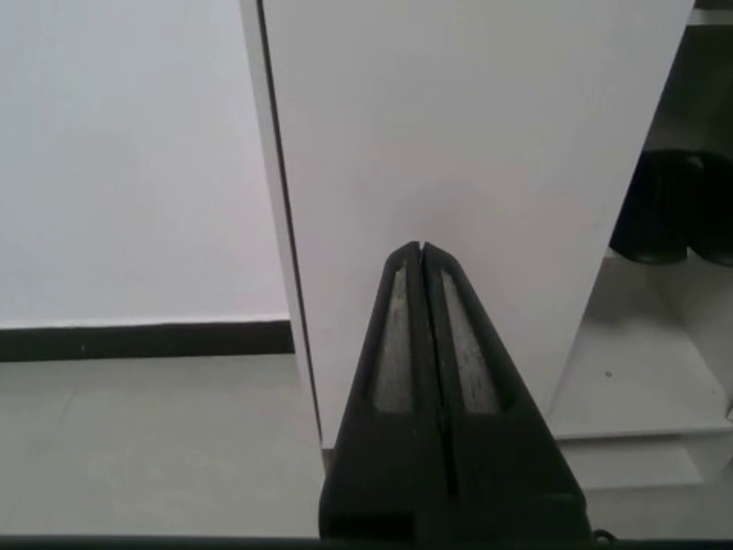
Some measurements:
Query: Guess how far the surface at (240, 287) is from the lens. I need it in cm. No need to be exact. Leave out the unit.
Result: 65
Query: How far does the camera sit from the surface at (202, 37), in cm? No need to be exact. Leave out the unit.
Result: 47
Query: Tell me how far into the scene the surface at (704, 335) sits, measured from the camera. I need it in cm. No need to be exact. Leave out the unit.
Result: 54
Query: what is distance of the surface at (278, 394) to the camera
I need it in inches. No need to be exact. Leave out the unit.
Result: 26
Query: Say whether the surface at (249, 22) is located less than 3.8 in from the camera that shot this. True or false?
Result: false
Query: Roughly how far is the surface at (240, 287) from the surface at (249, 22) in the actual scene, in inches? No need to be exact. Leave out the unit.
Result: 18
